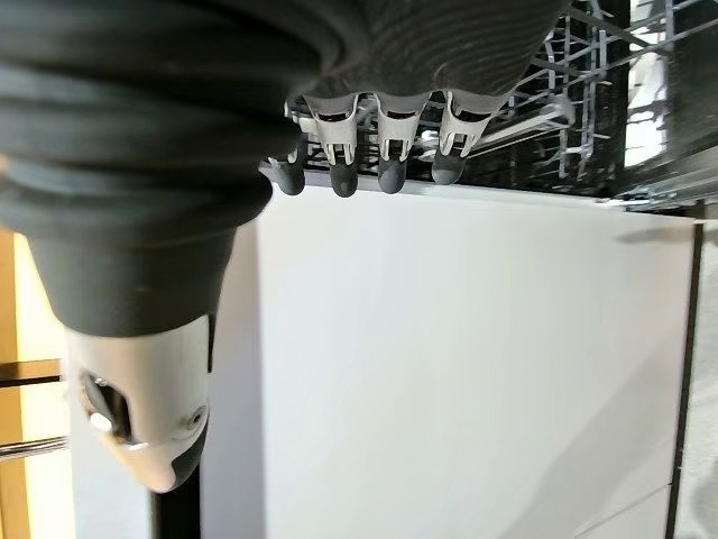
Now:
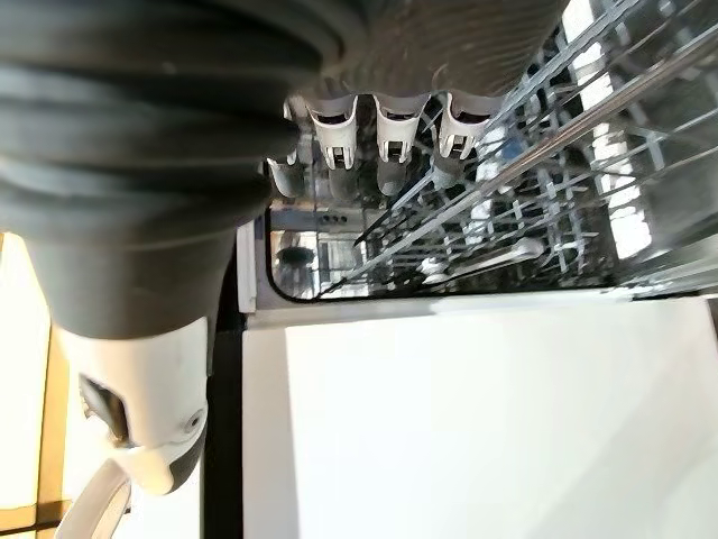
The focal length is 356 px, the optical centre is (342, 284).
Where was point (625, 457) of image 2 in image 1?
[582, 360]
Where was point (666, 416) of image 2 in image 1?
[627, 327]
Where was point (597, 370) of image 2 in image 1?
[578, 276]
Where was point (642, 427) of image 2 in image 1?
[603, 335]
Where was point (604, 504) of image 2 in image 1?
[555, 400]
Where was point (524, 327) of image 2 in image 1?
[520, 222]
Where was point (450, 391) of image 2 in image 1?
[433, 281]
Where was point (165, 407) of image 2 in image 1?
on the gripper
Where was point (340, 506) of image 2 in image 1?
[305, 385]
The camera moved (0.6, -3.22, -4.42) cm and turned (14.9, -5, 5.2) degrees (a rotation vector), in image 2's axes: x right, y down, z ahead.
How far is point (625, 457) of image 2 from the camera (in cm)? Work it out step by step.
Same point in image 1: (582, 360)
Lens distortion: small
Without the rotation = (582, 360) rotated by (-14.9, 5, -5.2) degrees = (667, 446)
Disparity in x = 667 − 625 = 42 px
Pixels from centre = 667 − 342 = 325 px
Depth = (focal length × move right − pixels from centre × move ahead) / disparity = (356 × 0.6 − 325 × (-4.42)) / 42 = (213.6 − (-1436.5)) / 42 = 1650.1 / 42 = 39.3 cm
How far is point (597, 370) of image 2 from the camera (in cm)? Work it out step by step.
Same point in image 1: (578, 276)
Lens distortion: small
Without the rotation = (578, 276) rotated by (-14.9, 5, -5.2) degrees = (634, 348)
Disparity in x = 634 − 597 = 37 px
Pixels from centre = 634 − 342 = 292 px
Depth = (focal length × move right − pixels from centre × move ahead) / disparity = (356 × 0.6 − 292 × (-4.42)) / 37 = (213.6 − (-1290.64)) / 37 = 1504.24 / 37 = 40.7 cm
